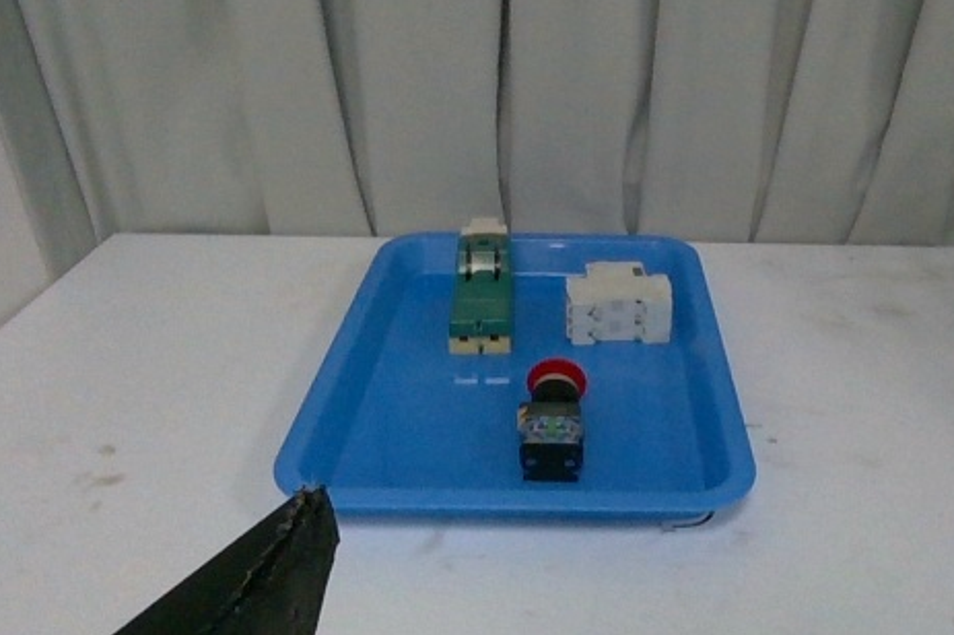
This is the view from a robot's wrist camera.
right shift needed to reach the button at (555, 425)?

Nope

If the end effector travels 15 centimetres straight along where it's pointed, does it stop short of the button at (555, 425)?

Yep

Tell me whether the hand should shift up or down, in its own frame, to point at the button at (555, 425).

Down

